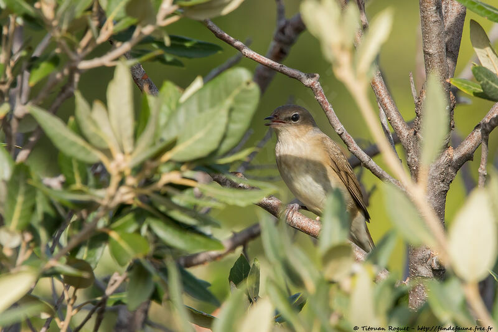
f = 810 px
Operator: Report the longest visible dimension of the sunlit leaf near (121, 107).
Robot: around 5.4 centimetres
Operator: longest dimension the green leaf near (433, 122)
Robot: around 5.3 centimetres
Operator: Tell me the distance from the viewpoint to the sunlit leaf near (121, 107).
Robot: around 48.7 centimetres
